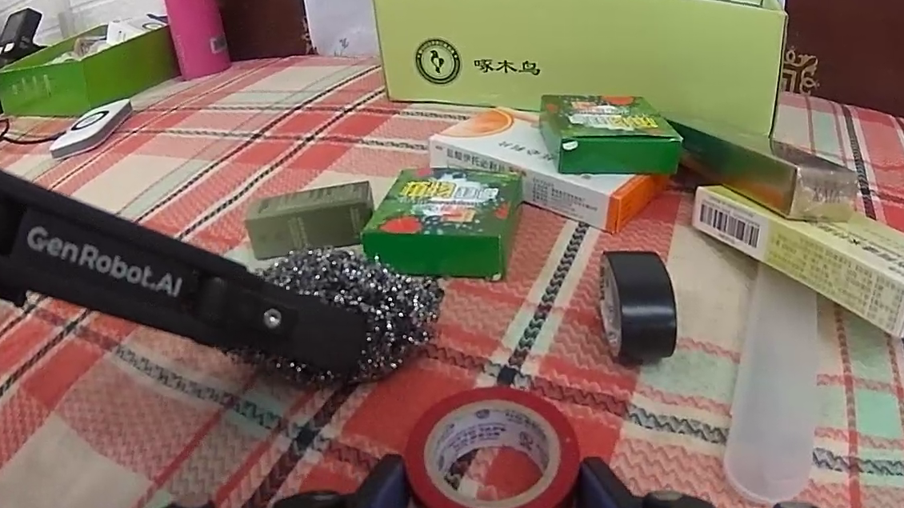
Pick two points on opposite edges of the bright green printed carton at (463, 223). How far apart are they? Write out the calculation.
Real size ≈ 6.2 cm
Edges: (370, 219), (515, 226)
Apparent size = √((515 − 370)² + (226 − 219)²) = 145 px
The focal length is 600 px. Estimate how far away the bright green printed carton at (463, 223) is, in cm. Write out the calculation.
Distance from the camera = focal length × real size / apparent size = 600 × 6.2 / 145 = 25.7 cm
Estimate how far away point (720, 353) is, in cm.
20.7
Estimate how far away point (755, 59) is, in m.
0.310
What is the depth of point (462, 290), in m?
0.241
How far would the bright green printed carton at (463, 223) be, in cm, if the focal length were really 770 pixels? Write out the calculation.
Distance from the camera = focal length × real size / apparent size = 770 × 6.2 / 145 = 32.9 cm
